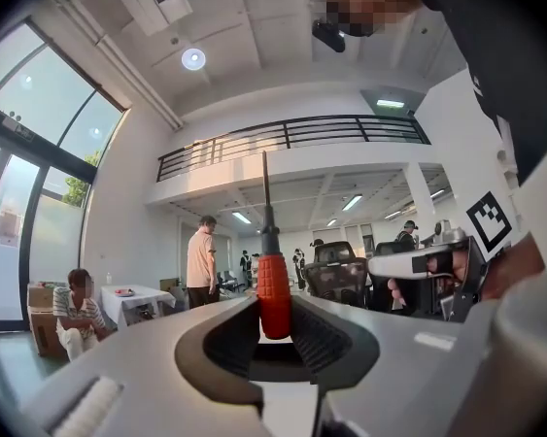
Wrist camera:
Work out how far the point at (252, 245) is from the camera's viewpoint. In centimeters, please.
705.4 cm

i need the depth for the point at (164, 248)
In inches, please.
125.3 in

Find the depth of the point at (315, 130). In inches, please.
106.8 in

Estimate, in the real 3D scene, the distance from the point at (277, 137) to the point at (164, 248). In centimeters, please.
370.2 cm

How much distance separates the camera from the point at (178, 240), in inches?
144.3 in

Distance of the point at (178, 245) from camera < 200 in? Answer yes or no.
yes

